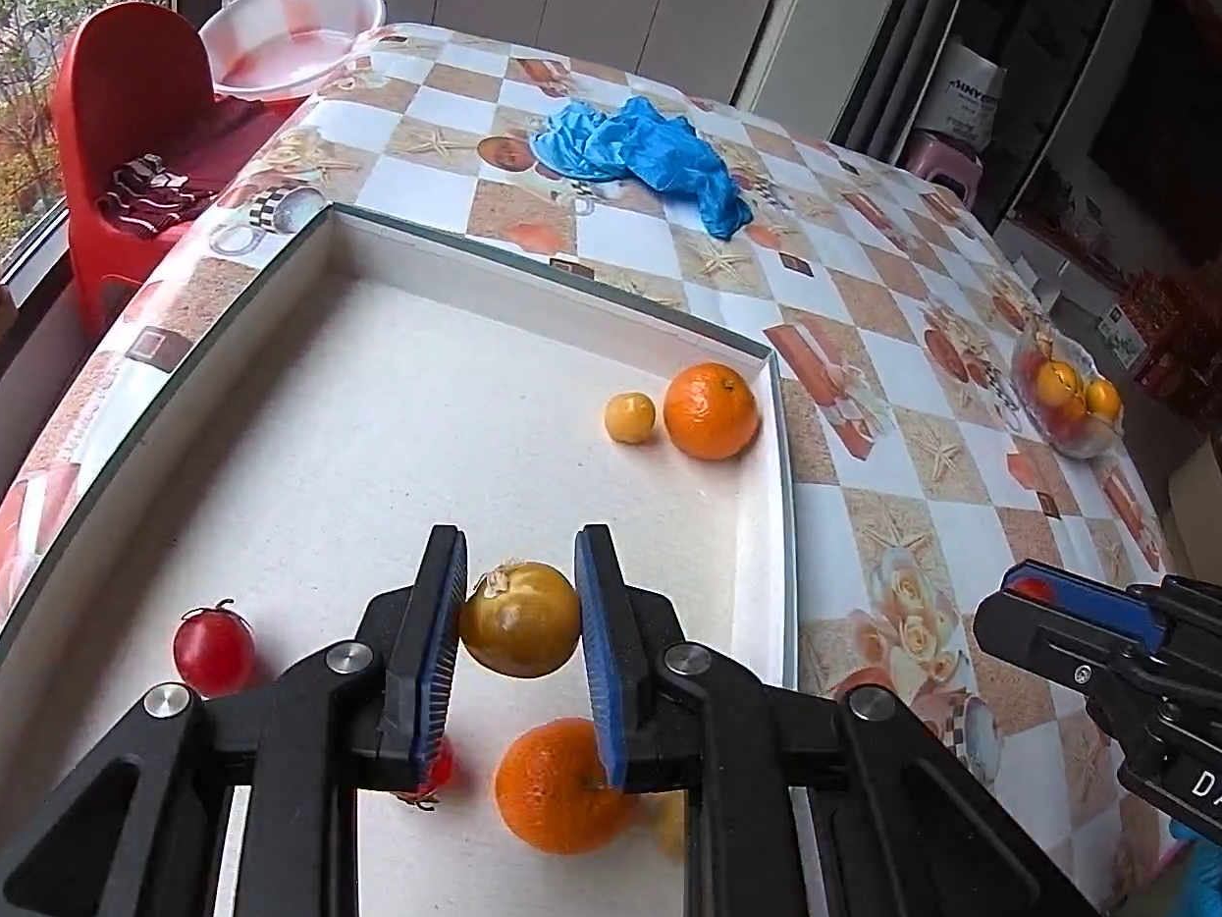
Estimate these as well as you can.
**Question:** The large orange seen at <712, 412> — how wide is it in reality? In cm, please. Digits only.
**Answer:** 3.9

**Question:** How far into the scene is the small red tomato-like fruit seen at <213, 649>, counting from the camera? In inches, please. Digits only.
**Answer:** 5.3

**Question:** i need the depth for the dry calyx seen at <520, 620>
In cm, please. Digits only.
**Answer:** 10.6

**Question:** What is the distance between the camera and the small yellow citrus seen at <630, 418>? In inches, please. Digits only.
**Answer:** 9.2

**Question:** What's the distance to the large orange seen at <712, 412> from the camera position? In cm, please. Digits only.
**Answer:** 22.8

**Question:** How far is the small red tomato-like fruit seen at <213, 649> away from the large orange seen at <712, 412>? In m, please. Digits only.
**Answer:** 0.191

